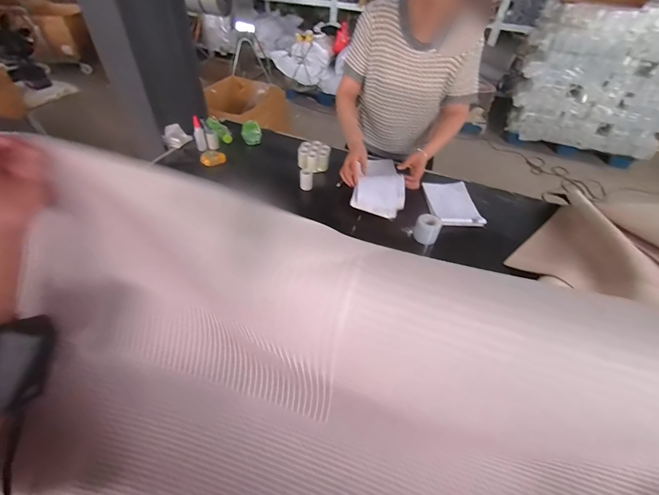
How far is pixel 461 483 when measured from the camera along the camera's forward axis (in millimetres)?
276

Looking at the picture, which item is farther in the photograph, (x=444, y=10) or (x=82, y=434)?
(x=444, y=10)

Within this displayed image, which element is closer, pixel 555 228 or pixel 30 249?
pixel 30 249

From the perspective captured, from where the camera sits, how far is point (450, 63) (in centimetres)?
105.3

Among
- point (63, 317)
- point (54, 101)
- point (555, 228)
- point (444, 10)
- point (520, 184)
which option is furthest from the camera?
point (520, 184)

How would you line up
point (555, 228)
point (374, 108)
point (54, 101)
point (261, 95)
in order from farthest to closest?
point (261, 95) → point (54, 101) → point (374, 108) → point (555, 228)

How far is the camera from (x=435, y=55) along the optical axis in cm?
105.0

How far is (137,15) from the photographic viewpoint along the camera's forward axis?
39.53 inches

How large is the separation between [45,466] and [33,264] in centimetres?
20.4

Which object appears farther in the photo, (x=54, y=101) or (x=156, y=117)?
(x=54, y=101)

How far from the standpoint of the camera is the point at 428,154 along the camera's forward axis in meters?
1.15

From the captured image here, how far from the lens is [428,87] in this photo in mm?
1117

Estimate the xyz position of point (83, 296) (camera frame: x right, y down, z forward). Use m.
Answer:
(-0.235, 0.047, 0.306)

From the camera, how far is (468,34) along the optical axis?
0.92 meters

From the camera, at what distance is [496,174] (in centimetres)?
197.2

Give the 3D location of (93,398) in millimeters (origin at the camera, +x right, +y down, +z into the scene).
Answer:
(-241, 155, 328)

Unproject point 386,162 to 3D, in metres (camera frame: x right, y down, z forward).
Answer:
(0.216, -0.321, 1.211)

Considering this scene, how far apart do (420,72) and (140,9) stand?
0.92m

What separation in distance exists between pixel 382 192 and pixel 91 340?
0.86m

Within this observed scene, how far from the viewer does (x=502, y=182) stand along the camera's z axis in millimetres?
1872

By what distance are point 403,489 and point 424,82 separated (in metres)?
1.17

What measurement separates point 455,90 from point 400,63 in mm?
212

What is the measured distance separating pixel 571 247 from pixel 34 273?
1176 mm
